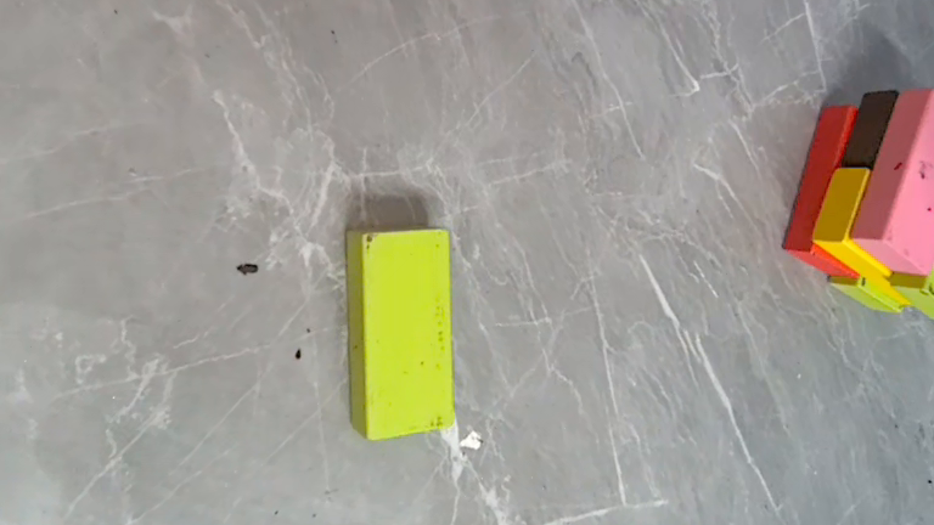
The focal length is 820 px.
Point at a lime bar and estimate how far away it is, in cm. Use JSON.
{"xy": [399, 263], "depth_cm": 25.5}
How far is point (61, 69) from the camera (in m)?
0.229
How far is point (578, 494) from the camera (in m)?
0.301
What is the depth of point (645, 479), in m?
0.313
